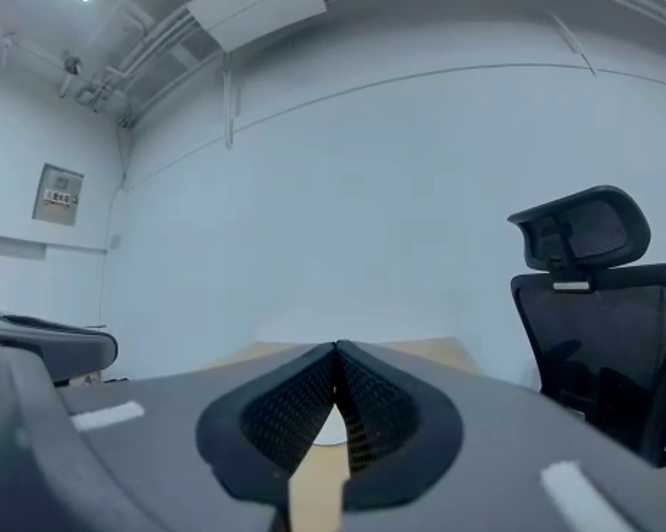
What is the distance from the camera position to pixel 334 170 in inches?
42.26

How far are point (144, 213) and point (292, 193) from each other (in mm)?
1623

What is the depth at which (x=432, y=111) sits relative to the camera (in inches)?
36.10

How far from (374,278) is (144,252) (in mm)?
1957

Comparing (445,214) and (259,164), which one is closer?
(445,214)

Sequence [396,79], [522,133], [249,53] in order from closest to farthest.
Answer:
[522,133] < [396,79] < [249,53]

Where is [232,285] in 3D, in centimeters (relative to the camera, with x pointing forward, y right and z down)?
(124.3, -59.7, 12.4)

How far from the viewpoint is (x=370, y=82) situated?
1025mm

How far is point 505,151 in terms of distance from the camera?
2.633ft

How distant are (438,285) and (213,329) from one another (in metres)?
1.311

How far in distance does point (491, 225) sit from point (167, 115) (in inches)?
115.01

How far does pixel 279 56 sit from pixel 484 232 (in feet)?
6.372

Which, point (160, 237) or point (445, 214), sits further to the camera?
point (160, 237)

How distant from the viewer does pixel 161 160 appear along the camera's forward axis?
1594 millimetres

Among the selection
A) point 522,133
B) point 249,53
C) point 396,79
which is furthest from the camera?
point 249,53

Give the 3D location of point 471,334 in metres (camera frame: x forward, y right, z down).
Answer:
(0.851, 0.599, 0.314)

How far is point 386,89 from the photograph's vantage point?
3.268 feet

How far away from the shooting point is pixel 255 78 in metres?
1.320

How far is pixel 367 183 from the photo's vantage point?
101.7 cm

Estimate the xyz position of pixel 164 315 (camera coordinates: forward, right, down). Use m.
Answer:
(1.460, -1.296, 0.414)

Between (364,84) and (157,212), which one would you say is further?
(157,212)

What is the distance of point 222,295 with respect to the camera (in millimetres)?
1266

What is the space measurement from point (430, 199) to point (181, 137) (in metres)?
2.075
